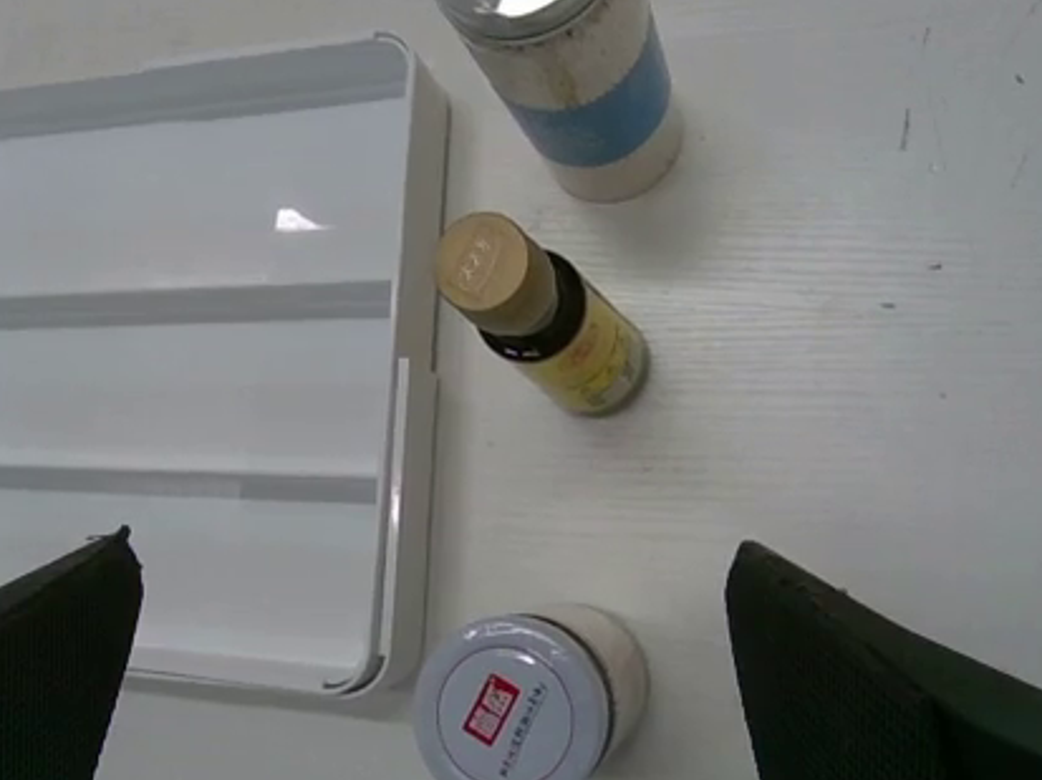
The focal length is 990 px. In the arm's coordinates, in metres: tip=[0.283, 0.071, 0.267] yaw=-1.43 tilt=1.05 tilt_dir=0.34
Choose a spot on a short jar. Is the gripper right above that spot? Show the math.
Short jar: at (523, 710)
Going straight down, the gripper lands at: (668, 571)
Error right in the picture ≈ -0.032 m
Error up in the picture ≈ -0.044 m
Picture right, in the arm's axes = (cos(yaw), sin(yaw)) = (cos(-1.43), sin(-1.43)) = (0.140, -0.990)
Picture up, in the arm's axes = (-sin(yaw), cos(yaw)) = (0.990, 0.140)
Move = error right * picture right + error up * picture up = -0.032 * (0.140, -0.990) + (-0.044) * (0.990, 0.140) = (-0.048, 0.026) m
Target = tip + move = (0.283, 0.071) + (-0.048, 0.026) = (0.235, 0.097) m
Length of the move = sqrt((-0.048)^2 + 0.026^2) = 0.055 m
Lined up (within 0.02 m)? 0.055 >= 0.02, so no
